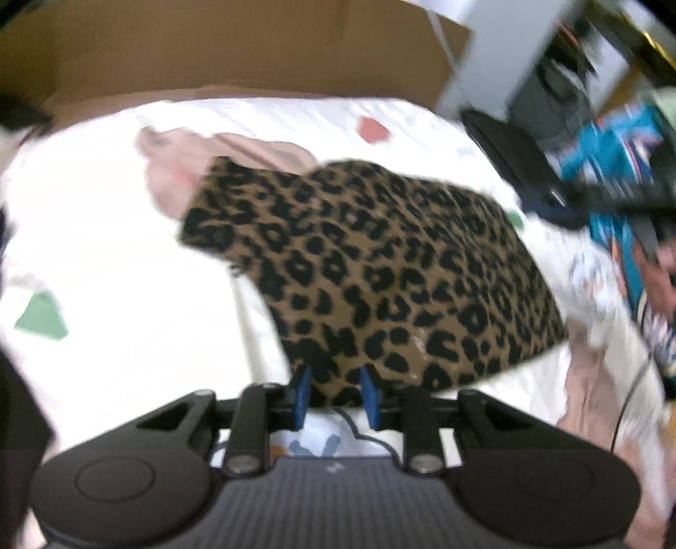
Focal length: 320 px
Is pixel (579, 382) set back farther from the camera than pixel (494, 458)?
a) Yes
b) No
a) Yes
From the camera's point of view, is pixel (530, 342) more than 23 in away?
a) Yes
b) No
b) No
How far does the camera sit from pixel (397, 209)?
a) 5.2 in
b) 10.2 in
b) 10.2 in
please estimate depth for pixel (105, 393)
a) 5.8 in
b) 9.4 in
a) 5.8 in
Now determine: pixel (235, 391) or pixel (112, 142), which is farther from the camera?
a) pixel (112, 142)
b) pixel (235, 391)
a) pixel (112, 142)
